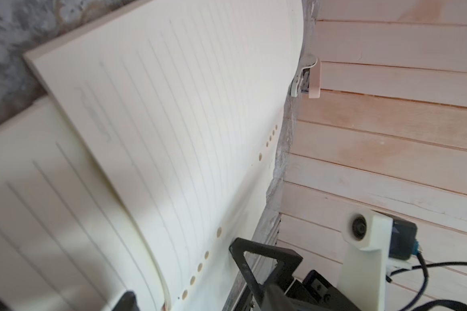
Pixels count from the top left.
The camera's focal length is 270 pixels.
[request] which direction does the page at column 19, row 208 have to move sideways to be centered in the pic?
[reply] Right.
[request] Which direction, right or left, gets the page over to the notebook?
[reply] Right.
